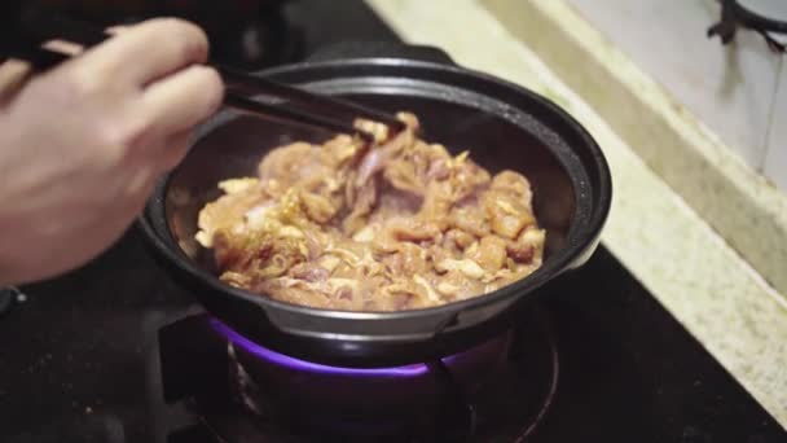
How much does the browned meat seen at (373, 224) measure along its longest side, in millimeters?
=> 202mm.
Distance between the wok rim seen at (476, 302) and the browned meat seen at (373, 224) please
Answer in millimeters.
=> Somewhere around 180mm.
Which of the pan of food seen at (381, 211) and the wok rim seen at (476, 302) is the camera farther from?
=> The more distant is the pan of food.
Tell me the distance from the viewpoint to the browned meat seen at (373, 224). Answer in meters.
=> Looks like 0.856m.
